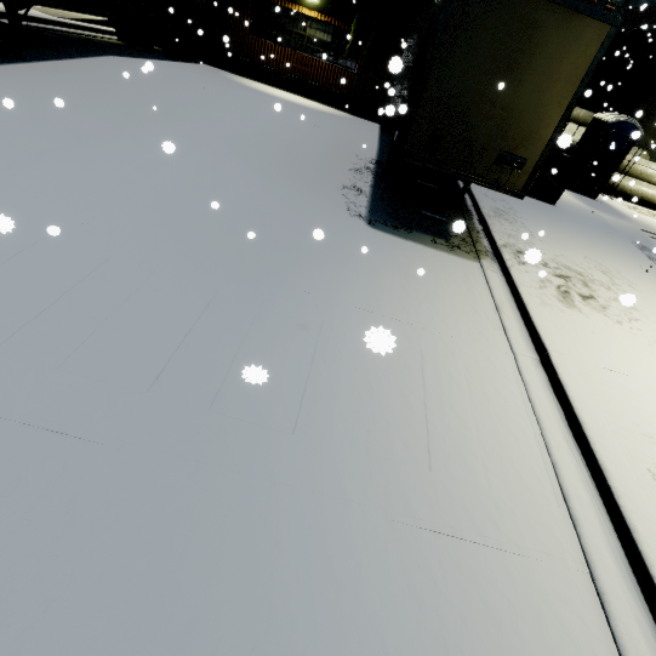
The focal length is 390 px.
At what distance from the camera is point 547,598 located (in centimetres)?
310

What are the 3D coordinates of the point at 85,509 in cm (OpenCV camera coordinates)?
(-172, 130, 277)

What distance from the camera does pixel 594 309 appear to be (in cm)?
718

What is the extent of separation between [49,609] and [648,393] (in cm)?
701

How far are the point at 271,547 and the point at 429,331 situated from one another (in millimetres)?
3725

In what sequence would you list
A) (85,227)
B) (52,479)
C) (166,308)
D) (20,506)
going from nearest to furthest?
(20,506)
(52,479)
(166,308)
(85,227)

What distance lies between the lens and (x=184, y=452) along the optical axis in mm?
3283

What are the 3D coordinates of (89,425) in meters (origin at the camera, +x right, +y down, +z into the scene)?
(-1.98, 0.81, 3.25)

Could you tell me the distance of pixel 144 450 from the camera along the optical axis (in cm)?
321

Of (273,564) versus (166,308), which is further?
(166,308)

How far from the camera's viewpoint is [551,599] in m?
3.10

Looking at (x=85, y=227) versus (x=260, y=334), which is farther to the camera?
(x=85, y=227)

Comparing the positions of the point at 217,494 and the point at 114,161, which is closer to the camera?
the point at 217,494

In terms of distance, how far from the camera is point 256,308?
5.02 m

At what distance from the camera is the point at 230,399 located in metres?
3.81

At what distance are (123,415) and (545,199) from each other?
1400 centimetres

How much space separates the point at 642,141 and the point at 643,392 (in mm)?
24100

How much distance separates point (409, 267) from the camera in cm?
710

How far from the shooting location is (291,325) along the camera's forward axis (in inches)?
194

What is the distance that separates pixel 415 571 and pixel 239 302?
11.6 ft

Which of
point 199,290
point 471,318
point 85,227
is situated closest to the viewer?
point 199,290

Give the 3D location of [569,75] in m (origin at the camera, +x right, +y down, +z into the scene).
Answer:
(3.86, -4.02, 6.22)

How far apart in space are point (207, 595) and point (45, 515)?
4.10 ft
